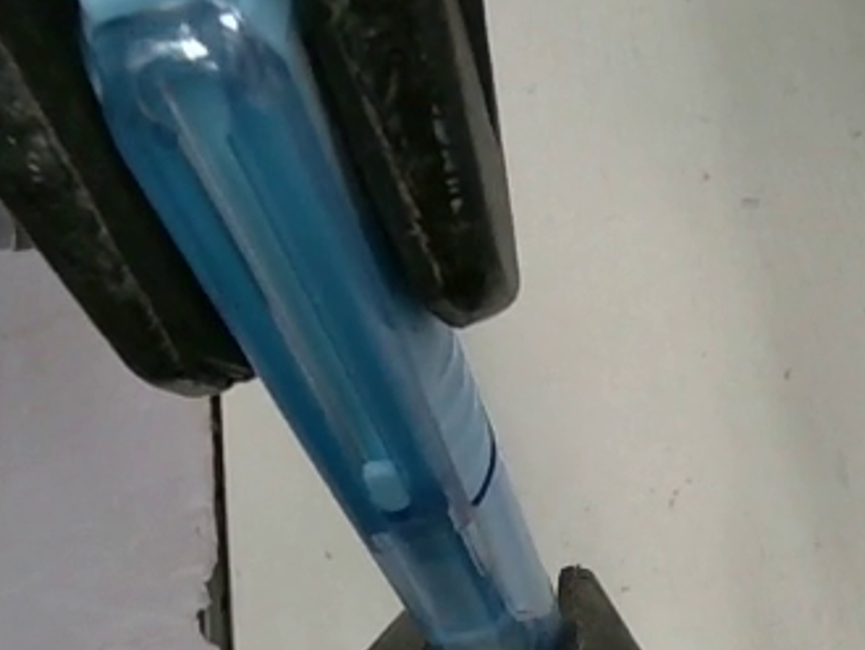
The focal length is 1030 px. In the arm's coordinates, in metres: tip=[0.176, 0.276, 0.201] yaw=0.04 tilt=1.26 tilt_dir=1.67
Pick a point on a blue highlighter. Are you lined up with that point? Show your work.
Blue highlighter: at (195, 48)
Going straight down, the gripper lands at: (515, 591)
Error right in the image: about 0.004 m
Error up in the image: about 0.004 m
Image right, in the arm's axes = (cos(yaw), sin(yaw)) = (cos(0.04), sin(0.04)) = (0.999, 0.040)
Image up, in the arm's axes = (-sin(yaw), cos(yaw)) = (-0.040, 0.999)
Move = error right * image right + error up * image up = 0.004 * (0.999, 0.040) + 0.004 * (-0.040, 0.999) = (0.004, 0.004) m
Target = tip + move = (0.176, 0.276) + (0.004, 0.004) = (0.180, 0.280) m
Distance to move = sqrt(0.004^2 + 0.004^2) = 0.006 m
Lined up (within 0.02 m)? 0.006 < 0.02, so yes
